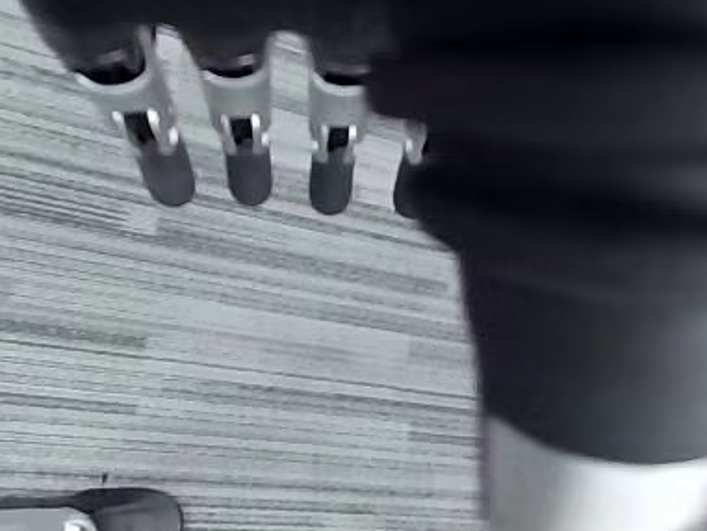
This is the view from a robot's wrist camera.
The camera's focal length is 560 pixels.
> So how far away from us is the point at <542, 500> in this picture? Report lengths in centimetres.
7.2 centimetres
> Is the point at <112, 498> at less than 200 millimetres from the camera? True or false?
false
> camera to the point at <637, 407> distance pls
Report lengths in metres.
0.064 metres
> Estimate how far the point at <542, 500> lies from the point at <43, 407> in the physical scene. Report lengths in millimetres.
561 millimetres
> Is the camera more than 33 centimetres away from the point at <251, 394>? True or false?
true
